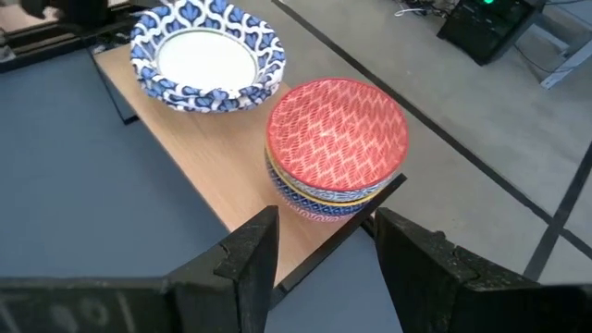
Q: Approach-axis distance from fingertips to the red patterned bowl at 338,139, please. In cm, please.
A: 16 centimeters from the fingertips.
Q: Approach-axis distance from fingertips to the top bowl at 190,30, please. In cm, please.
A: 37 centimeters from the fingertips.
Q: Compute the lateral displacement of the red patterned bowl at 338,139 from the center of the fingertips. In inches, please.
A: 1 inch to the right, roughly.
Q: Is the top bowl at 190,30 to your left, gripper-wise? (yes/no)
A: yes
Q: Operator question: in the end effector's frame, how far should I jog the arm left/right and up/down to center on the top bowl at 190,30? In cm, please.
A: Go 17 centimeters left and 9 centimeters up.
